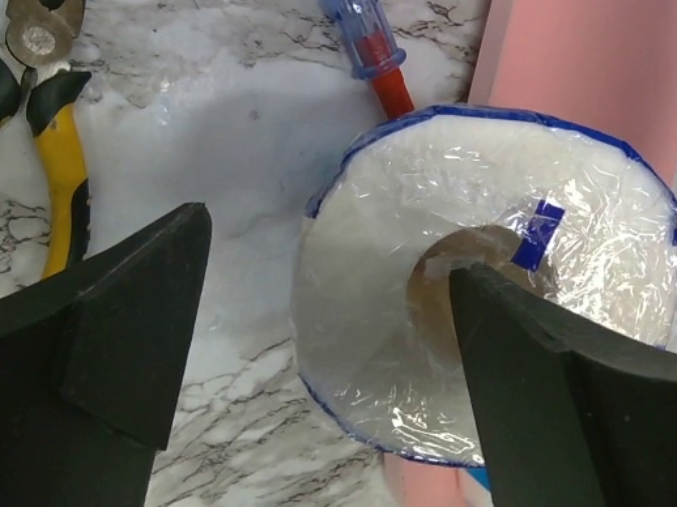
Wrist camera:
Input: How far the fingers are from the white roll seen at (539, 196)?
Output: 63 millimetres
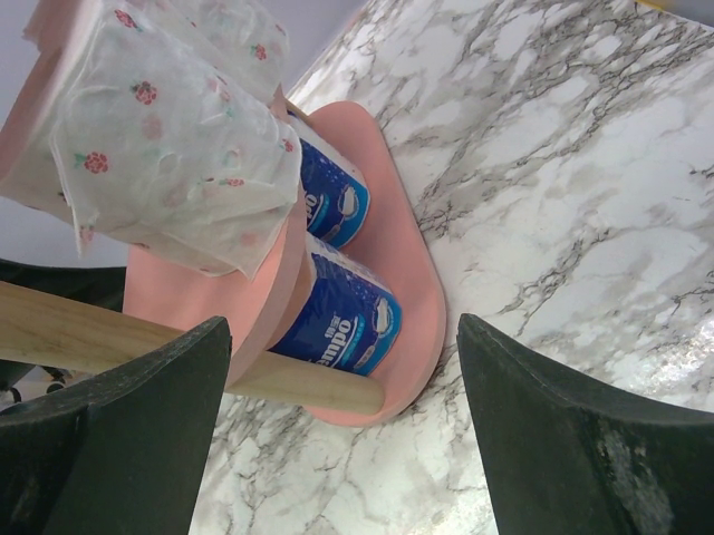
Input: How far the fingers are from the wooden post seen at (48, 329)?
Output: 130 millimetres
